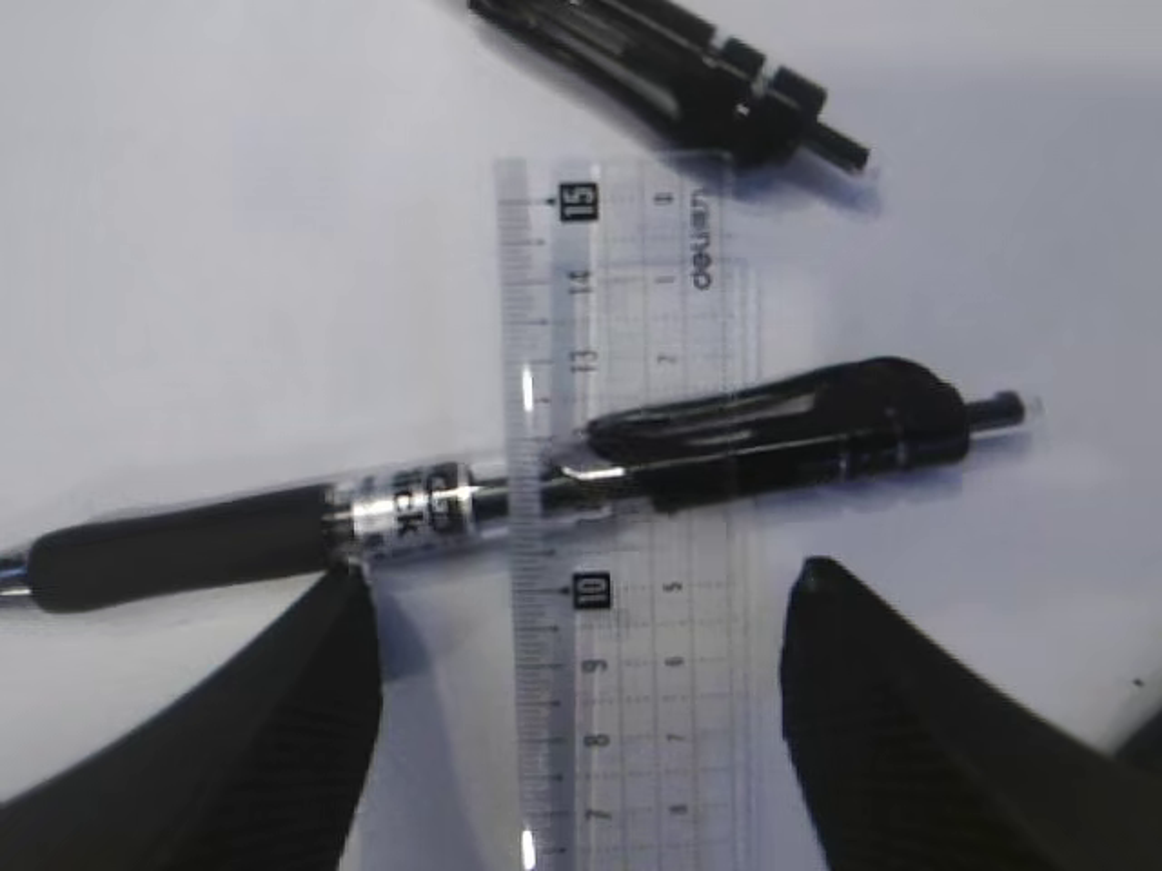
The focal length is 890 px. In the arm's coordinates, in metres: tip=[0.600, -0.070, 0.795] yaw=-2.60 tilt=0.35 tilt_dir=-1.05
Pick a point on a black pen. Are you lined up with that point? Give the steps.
Black pen: at (547, 479)
Where the gripper would land: (574, 579)
Offset right in the picture ≈ -0.003 m
Offset up in the picture ≈ 0.014 m
Picture right, in the arm's axes = (cos(yaw), sin(yaw)) = (cos(-2.60), sin(-2.60)) = (-0.857, -0.516)
Picture up, in the arm's axes = (-sin(yaw), cos(yaw)) = (0.516, -0.857)
Move = offset right × picture right + offset up × picture up = -0.003 × (-0.857, -0.516) + 0.014 × (0.516, -0.857) = (0.010, -0.010) m
Goal = tip + move = (0.600, -0.070) + (0.010, -0.010) = (0.610, -0.080) m
Distance to move = √(0.010² + (-0.010)²) = 0.014 m
Lined up (within 0.02 m)? 0.014 < 0.02, so yes
